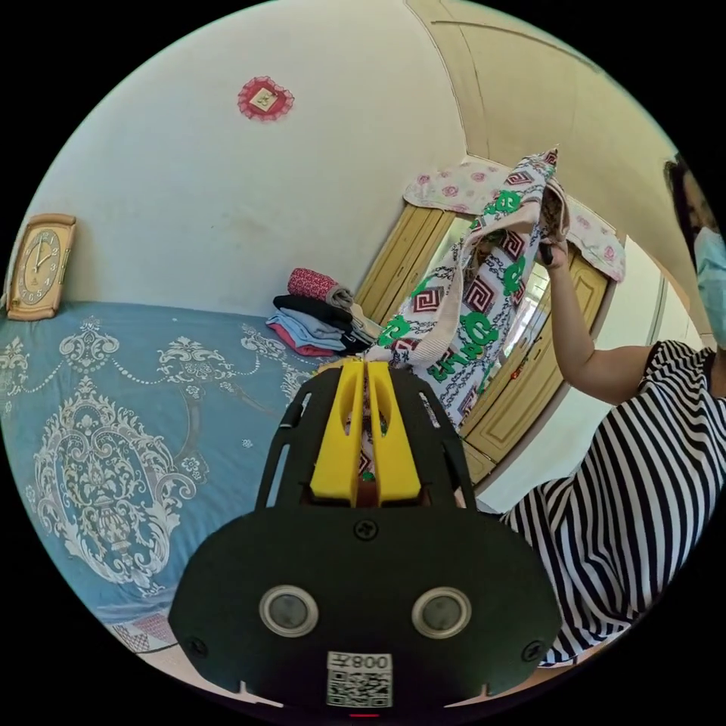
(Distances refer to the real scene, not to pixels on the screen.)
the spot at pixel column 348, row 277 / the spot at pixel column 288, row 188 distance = 82.8 centimeters
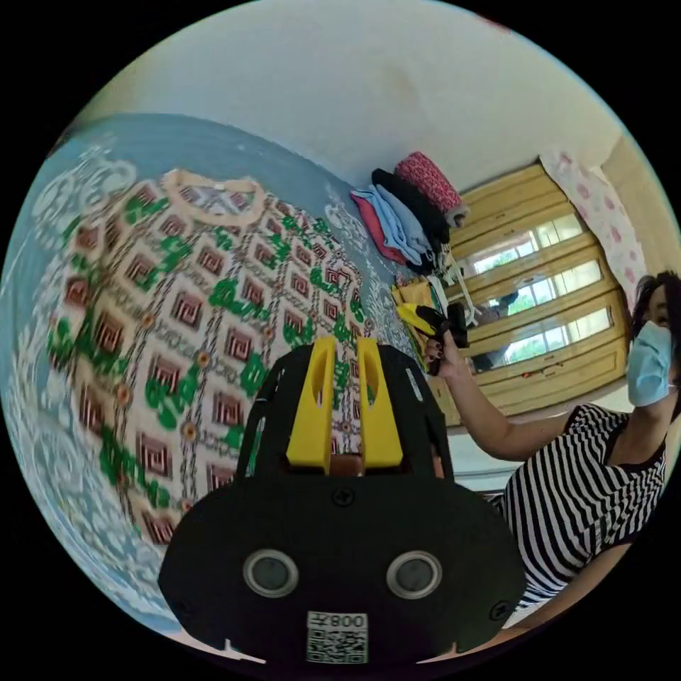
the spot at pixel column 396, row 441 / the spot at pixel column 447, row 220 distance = 80.9 centimeters
